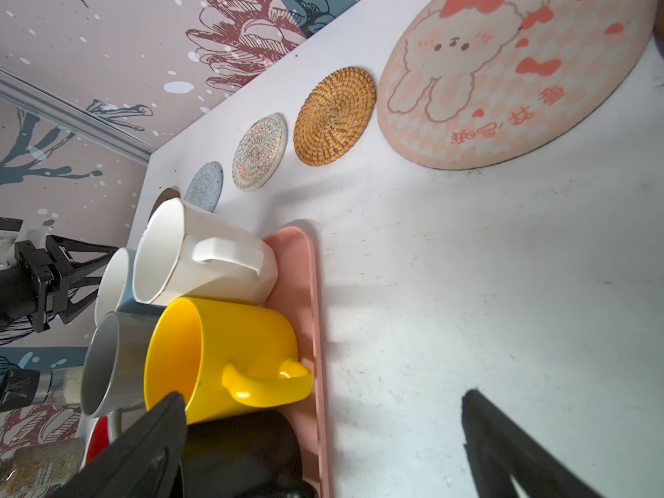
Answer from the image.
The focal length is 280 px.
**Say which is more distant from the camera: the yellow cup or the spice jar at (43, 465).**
The spice jar.

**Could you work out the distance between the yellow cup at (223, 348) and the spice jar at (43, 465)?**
Around 21.7in.

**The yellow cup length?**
Around 5.2in.

